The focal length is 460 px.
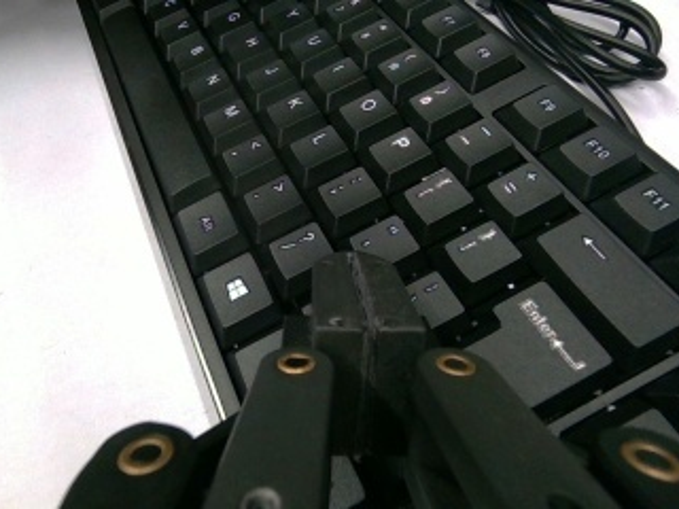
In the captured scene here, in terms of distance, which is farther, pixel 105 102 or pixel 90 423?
pixel 105 102

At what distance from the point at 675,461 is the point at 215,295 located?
3.81 inches

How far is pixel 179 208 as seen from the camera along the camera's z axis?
0.450 feet

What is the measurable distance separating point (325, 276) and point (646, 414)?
69mm

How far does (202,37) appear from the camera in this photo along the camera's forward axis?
0.172m

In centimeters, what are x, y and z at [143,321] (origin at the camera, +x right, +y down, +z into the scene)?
(-6.0, 2.0, 13.5)

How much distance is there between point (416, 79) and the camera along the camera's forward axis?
144 mm

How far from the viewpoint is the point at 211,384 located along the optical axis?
0.118m

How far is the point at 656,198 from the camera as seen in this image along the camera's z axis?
115 mm

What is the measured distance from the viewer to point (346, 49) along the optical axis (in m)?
0.161

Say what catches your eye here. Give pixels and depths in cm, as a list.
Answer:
- Enter key (548, 336): 10.3 cm

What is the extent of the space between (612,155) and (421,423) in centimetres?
9.1

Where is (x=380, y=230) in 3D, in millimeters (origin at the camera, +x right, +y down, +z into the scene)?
(11, -6, 121)

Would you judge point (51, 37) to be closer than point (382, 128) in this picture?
No

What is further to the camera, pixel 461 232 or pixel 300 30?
pixel 300 30

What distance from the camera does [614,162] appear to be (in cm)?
12.0

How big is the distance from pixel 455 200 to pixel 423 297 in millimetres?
28

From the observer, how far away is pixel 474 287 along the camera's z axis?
11.1 centimetres
